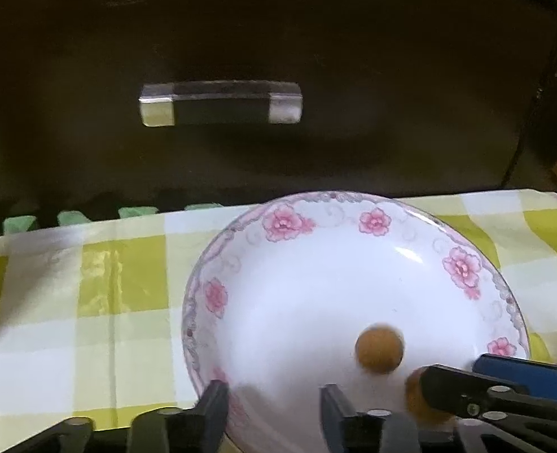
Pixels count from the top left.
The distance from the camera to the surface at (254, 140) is 10.7 in.
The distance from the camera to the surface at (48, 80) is 8.5 in.
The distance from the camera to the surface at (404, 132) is 11.0 in.
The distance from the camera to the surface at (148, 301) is 9.3 in.
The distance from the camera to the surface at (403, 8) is 8.6 in.
